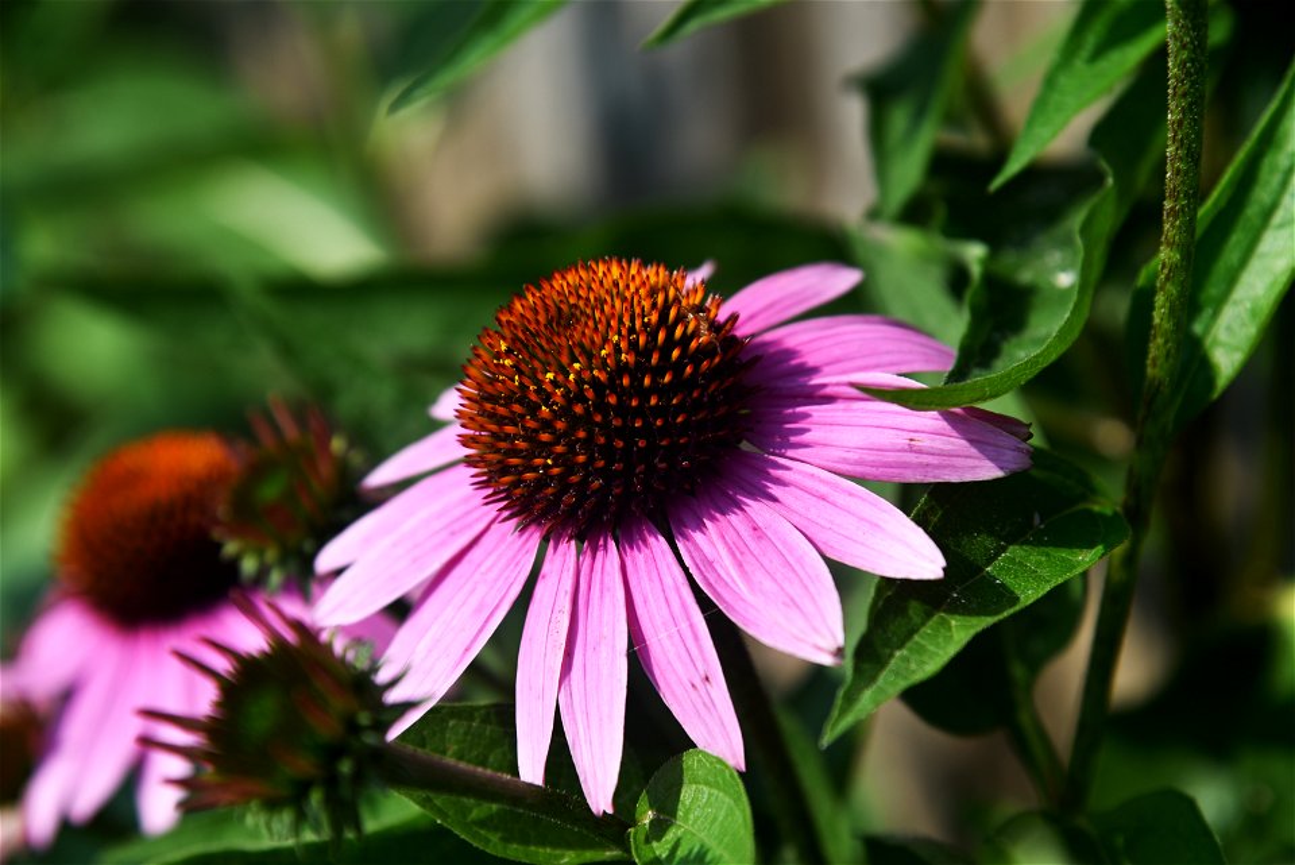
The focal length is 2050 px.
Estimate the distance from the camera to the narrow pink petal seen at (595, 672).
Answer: Its depth is about 0.222 meters.
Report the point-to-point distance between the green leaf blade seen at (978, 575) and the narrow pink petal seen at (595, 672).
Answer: Best guess: 0.042 meters.
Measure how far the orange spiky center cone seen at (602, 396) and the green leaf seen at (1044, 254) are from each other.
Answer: About 0.068 meters apart.
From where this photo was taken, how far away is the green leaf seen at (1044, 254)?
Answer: 0.275 meters.
